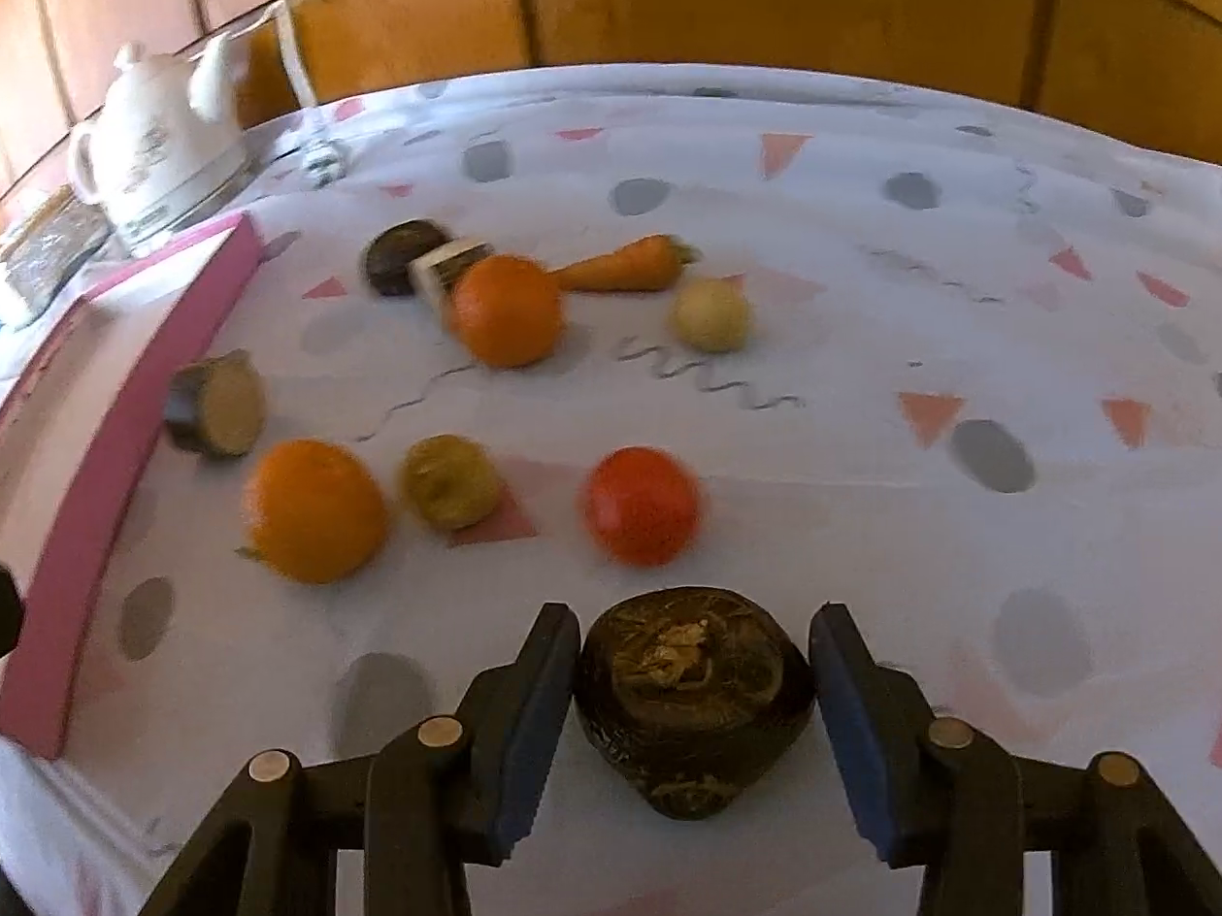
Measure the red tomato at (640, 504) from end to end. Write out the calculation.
Physical size ≈ 2.8 cm
Edge pixels: (599, 463), (685, 549)
Size in the image = √((685 − 599)² + (549 − 463)²) = 122 px
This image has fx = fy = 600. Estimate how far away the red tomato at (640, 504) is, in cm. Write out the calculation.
Distance = focal length × physical size ÷ size in the image = 600 × 2.8 ÷ 122 = 13.8 cm
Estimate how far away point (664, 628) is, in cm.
10.2
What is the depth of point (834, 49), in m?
0.348
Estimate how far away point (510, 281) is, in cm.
17.9
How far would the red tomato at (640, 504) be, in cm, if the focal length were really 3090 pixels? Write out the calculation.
Distance = focal length × physical size ÷ size in the image = 3090 × 2.8 ÷ 122 = 70.9 cm
